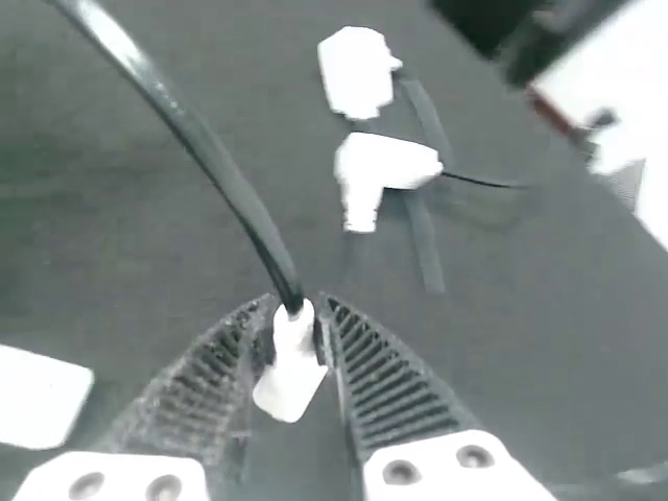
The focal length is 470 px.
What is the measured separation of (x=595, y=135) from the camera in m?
1.320

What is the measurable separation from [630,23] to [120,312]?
1.463 meters

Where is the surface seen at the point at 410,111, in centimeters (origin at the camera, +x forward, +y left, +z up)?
(34.8, -6.0, 9.7)

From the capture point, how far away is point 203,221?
0.252 metres

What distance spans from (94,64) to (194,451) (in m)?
0.249

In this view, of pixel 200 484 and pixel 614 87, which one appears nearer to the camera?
pixel 200 484

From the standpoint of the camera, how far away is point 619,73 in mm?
1273

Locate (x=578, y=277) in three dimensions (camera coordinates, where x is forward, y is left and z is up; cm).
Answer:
(35.3, -18.5, -2.4)

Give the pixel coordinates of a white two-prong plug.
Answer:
(284, 381)

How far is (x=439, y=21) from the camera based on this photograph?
403 millimetres

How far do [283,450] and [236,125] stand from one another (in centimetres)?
18.1

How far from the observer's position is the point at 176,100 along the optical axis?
0.093 meters

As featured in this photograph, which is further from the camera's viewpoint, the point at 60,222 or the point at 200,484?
the point at 60,222

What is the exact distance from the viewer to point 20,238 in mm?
215

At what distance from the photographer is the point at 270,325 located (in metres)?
0.123

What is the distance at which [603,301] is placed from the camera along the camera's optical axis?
1.165 feet

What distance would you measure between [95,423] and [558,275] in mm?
307
